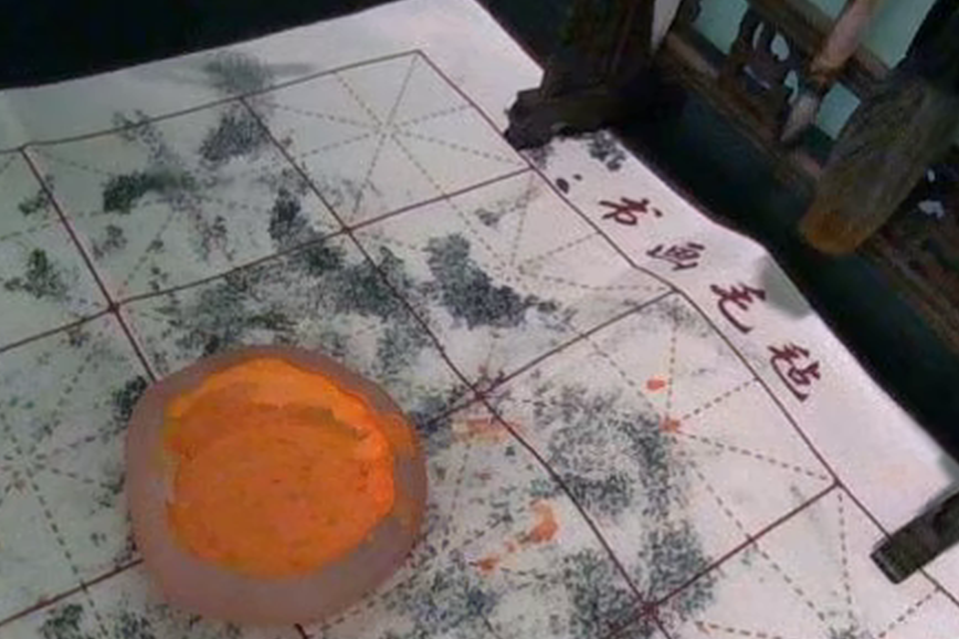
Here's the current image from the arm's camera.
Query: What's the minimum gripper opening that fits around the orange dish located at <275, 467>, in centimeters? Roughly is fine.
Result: I'd put it at 9 cm.
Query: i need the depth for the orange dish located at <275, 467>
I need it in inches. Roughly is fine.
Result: Its depth is about 11 in.
